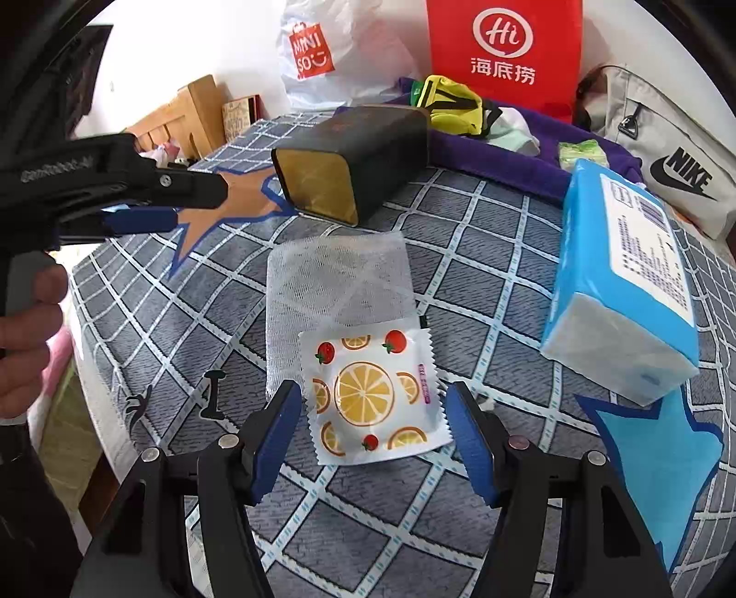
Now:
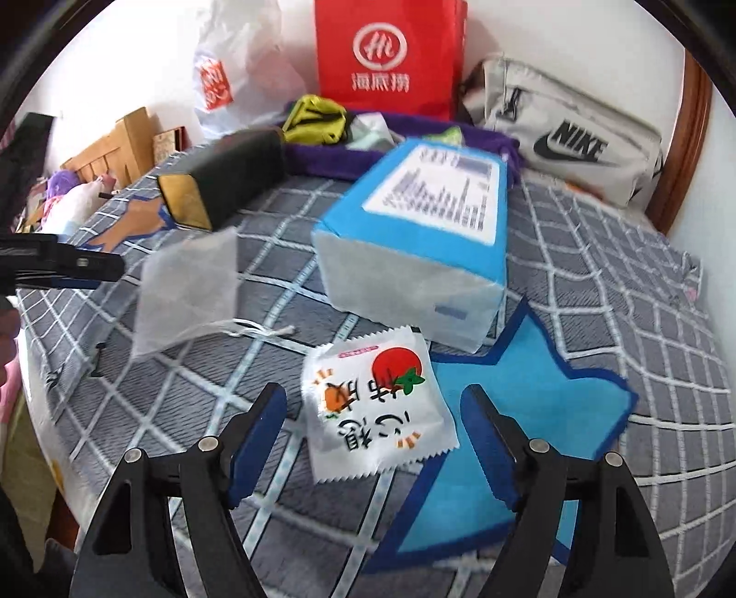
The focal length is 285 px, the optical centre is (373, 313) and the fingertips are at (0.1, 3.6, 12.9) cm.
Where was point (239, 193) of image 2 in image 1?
[387, 183]
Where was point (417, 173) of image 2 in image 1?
[626, 223]
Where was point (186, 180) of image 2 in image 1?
[328, 160]
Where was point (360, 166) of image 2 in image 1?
[519, 173]
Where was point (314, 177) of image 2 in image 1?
[463, 174]
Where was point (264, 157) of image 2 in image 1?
[415, 144]
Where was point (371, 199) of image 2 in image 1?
[613, 259]
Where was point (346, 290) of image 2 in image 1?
[572, 344]
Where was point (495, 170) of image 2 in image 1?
[665, 219]
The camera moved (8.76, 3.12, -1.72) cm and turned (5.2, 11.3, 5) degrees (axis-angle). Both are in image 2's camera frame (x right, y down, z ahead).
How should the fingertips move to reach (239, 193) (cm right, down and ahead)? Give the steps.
Match in image 1: (387, 183)
Lens distortion: too large to triangulate
Estimated depth: about 22.8 cm
Right of the camera: about -12.6 cm
Down from the camera: about -11.2 cm
From the fingertips = (right, down, depth) - fingertips = (-12.6, -11.2, 22.8) - (0.1, 3.6, 12.9) = (-12.7, -14.8, 9.9) cm
Between the fingers? no
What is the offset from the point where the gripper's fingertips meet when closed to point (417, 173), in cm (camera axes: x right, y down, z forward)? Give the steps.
Match in image 1: (626, 223)
Lens distortion: too large to triangulate
Estimated depth: about 15.5 cm
Right of the camera: about 2.6 cm
Down from the camera: about -8.4 cm
From the fingertips = (right, down, depth) - fingertips = (2.6, -8.4, 15.5) - (0.1, 3.6, 12.9) = (2.5, -12.0, 2.6) cm
Between the fingers? no
